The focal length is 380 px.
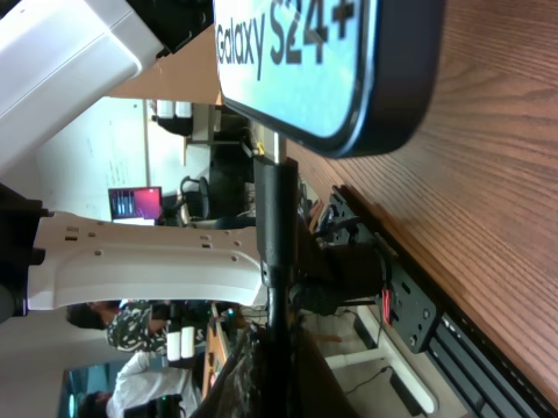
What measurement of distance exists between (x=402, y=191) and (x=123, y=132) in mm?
3684

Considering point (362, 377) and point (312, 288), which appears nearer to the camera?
point (312, 288)

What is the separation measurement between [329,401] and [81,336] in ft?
16.666

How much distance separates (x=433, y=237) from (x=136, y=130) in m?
3.706

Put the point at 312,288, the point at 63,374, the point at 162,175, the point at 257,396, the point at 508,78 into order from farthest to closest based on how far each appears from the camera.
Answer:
the point at 63,374 > the point at 162,175 > the point at 312,288 > the point at 508,78 > the point at 257,396

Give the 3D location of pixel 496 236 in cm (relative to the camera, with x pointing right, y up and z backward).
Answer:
(18.5, -2.3, -31.5)

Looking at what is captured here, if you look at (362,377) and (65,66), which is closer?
(65,66)

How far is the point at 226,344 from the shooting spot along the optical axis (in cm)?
219.2

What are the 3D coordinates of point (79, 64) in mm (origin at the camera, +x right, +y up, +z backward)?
(-105, 77, -200)

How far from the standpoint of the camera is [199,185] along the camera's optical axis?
142.16 inches

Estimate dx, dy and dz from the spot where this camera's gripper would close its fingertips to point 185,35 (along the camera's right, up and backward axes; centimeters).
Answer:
(-5.3, 12.9, -11.1)

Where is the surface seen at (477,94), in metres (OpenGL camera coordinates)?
(0.175, 0.101, -0.327)

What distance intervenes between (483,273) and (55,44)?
1.164ft

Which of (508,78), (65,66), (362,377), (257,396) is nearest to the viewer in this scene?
(257,396)

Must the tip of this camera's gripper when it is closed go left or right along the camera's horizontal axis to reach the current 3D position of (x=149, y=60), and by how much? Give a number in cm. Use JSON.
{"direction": "left", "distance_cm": 7.3}

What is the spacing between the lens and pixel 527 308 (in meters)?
0.292

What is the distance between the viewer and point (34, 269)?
0.873ft

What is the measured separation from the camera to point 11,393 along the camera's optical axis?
4081 millimetres

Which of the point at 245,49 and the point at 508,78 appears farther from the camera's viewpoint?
the point at 508,78

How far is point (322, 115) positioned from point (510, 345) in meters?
0.349

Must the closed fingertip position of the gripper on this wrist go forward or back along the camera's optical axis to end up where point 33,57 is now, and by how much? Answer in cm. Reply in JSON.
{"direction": "forward", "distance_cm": 9.8}

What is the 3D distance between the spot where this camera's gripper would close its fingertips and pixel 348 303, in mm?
327

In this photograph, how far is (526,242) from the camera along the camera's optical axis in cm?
29.0

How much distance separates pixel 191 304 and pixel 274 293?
2581 millimetres

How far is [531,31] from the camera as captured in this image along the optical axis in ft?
0.912

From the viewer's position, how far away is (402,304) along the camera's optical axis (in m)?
0.398

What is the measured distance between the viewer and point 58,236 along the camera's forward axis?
287mm
